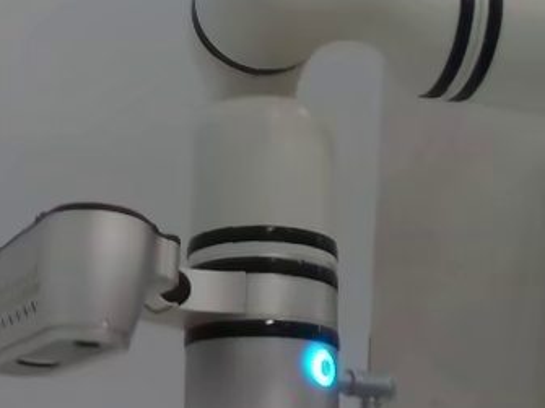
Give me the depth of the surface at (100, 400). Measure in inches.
34.5 inches
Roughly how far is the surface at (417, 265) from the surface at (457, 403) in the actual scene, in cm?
27.7 centimetres
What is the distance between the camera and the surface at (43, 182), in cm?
85.9 centimetres
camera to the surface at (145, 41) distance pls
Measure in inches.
32.9 inches
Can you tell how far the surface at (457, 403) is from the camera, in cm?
190.4 centimetres
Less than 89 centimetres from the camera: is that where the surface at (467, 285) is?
no
